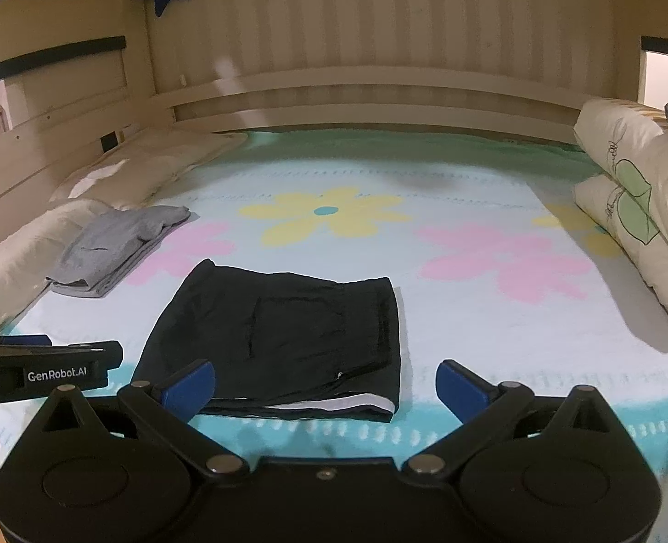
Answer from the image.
Question: Tell which is farther away: the point at (109, 140) or the point at (420, 277). Answer in JSON.
Answer: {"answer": "point at (109, 140)"}

Question: Give the depth of the point at (475, 441) relative to the camera. Use cm. Answer in JSON.
Answer: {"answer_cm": 6.1}

Question: If I'm looking through this camera, how far away is the point at (417, 150) (cm)? Answer in JSON.
Answer: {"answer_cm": 99.3}

Question: camera to the point at (112, 131) distance pls
Use cm. Answer in JSON.
Answer: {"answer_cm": 98.8}

